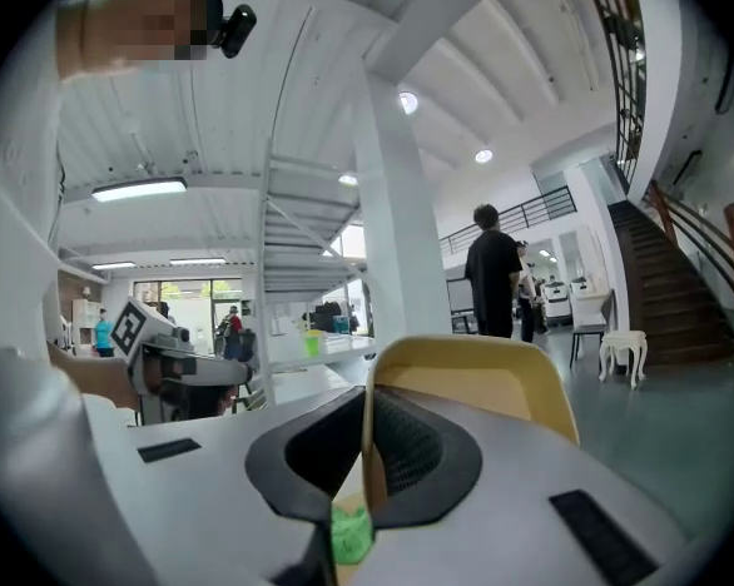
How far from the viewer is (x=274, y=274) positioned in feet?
3.241

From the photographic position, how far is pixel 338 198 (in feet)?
3.485

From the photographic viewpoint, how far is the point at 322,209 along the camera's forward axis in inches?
45.50

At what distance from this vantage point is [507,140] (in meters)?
3.991

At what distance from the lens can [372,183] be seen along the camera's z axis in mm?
761

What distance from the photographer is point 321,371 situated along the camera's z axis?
70.94 inches

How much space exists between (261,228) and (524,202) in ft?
21.518

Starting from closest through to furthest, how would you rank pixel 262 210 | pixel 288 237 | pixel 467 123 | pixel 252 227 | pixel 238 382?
pixel 238 382 → pixel 262 210 → pixel 288 237 → pixel 252 227 → pixel 467 123

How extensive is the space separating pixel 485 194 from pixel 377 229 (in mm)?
6501

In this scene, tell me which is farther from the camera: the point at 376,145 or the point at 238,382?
the point at 376,145

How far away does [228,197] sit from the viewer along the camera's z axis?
212.8 centimetres

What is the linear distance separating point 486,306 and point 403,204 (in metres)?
1.064

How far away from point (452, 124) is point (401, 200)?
207.14 inches

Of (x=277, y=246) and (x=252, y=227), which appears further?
(x=252, y=227)

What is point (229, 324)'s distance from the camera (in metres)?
3.313

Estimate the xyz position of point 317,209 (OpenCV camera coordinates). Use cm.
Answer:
(-32.2, -53.4, 114.2)

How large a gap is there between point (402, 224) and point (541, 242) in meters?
5.800

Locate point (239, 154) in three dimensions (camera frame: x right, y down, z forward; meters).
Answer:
(-1.331, -1.417, 1.488)

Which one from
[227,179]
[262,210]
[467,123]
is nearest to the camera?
[262,210]

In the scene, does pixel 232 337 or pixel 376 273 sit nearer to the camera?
pixel 376 273

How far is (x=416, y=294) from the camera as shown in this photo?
670 millimetres

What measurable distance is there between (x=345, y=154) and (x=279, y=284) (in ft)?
4.369

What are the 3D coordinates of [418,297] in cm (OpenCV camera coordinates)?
(19.0, 1.6, 67.3)
